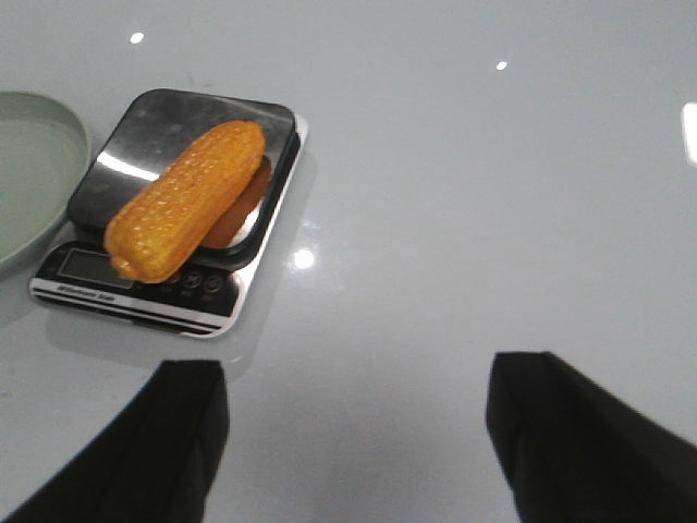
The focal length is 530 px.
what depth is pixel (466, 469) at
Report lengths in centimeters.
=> I'd estimate 30.4 cm.
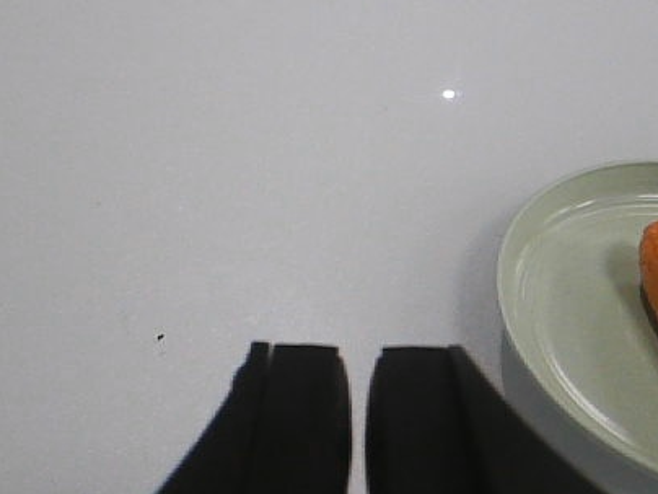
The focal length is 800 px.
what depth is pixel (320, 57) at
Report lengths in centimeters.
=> I'd estimate 56.8 cm.
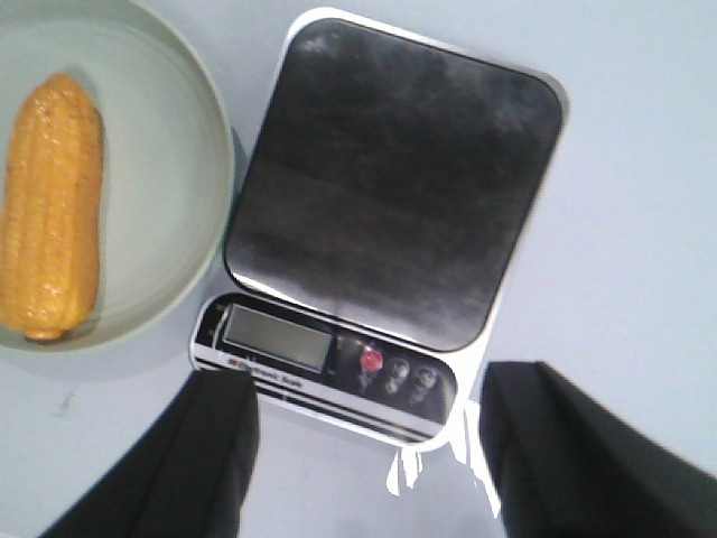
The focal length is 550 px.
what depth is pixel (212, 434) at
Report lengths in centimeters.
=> I'd estimate 9.4 cm.
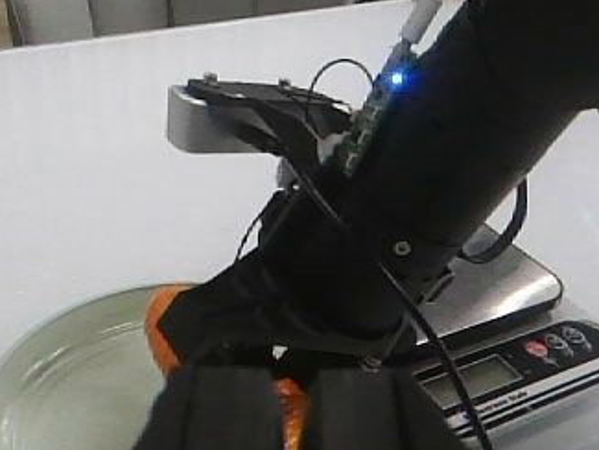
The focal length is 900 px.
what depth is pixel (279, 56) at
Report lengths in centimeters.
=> I'd estimate 93.4 cm.
